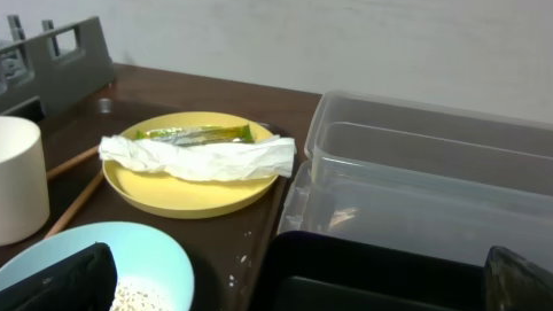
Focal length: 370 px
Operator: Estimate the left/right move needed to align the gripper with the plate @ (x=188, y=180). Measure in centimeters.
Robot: Left: 10.9 centimetres.
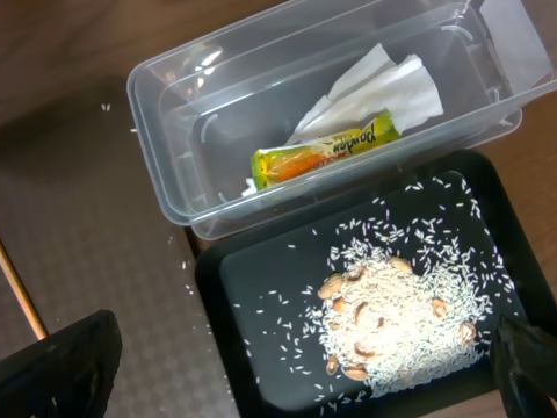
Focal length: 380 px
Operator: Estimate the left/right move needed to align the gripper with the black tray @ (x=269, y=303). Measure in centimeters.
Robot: Left: 3.0 centimetres.
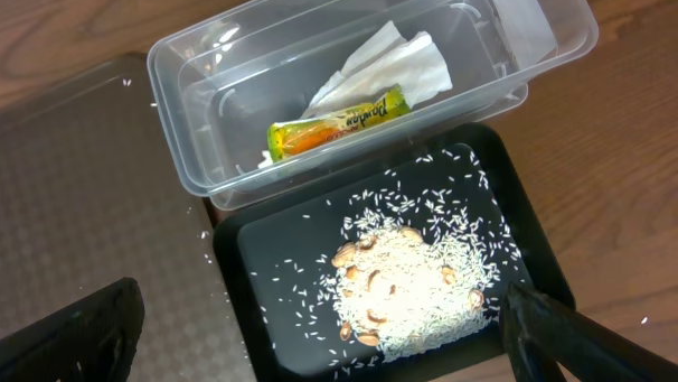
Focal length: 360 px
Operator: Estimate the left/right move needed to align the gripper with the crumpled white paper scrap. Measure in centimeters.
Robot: Right: 6.9 centimetres.
